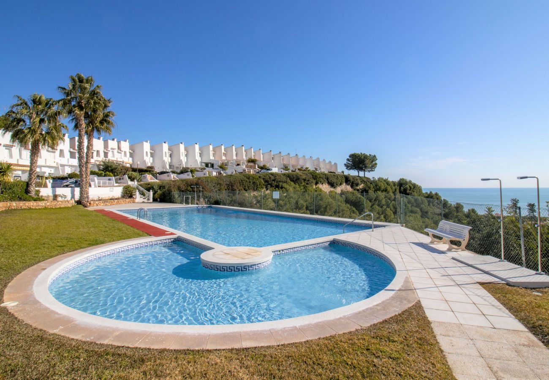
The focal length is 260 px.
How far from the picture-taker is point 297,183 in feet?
129

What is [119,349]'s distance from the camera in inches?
107

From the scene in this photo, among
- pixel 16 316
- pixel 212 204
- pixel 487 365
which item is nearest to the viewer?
pixel 487 365

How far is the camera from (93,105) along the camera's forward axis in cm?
1992

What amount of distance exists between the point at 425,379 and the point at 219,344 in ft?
6.49

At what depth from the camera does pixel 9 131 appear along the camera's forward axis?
18.1 metres

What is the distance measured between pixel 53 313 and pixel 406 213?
504 inches

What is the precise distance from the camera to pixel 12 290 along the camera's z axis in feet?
14.1

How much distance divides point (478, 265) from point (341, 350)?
4.80m

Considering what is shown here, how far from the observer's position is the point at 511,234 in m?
7.88

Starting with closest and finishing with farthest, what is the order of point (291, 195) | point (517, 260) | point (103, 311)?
point (103, 311)
point (517, 260)
point (291, 195)

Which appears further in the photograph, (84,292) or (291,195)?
(291,195)

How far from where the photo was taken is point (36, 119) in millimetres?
17562

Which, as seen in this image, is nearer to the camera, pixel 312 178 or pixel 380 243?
pixel 380 243

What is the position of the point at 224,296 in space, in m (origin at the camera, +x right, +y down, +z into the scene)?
(-0.96, 2.07, 5.12)

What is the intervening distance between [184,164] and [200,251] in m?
52.0

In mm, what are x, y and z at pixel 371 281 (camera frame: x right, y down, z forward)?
(2144, 2023, 5844)

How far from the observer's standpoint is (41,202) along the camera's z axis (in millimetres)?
17922

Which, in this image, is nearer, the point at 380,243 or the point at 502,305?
the point at 502,305

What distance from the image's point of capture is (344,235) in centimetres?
952

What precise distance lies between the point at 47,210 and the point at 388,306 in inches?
819

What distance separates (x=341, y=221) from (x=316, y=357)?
11244mm

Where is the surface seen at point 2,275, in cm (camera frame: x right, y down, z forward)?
(-509, 160, 495)
